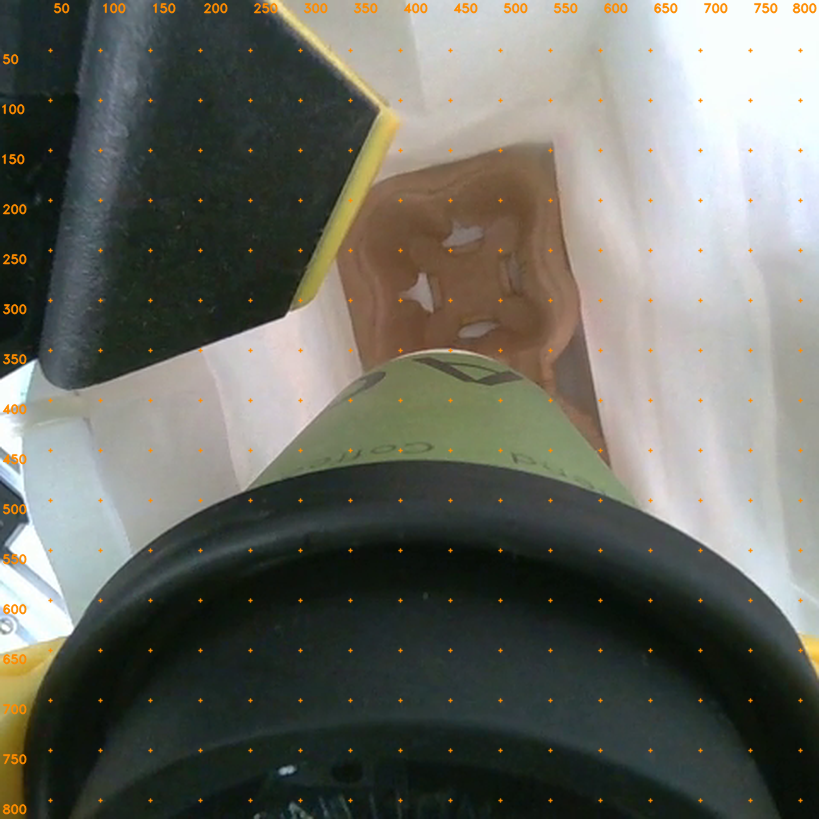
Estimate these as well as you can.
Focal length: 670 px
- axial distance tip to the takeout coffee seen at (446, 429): 0.01m
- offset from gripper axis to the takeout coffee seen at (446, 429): right: 0.00m, up: 0.03m
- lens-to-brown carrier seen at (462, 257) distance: 0.32m
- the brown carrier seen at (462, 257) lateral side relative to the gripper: right
